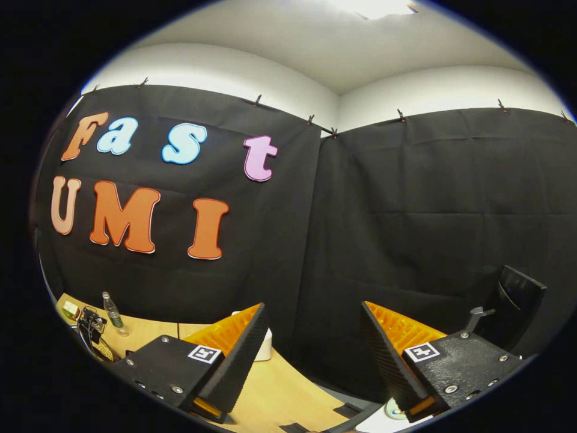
Euclidean distance the spot at (349,247) to the spot at (228,139) (metres) ... 0.714
farther of the spot at (228,139) and the spot at (373,84) ... spot at (373,84)
the spot at (450,207) → the spot at (344,349) length (metres) ... 0.824
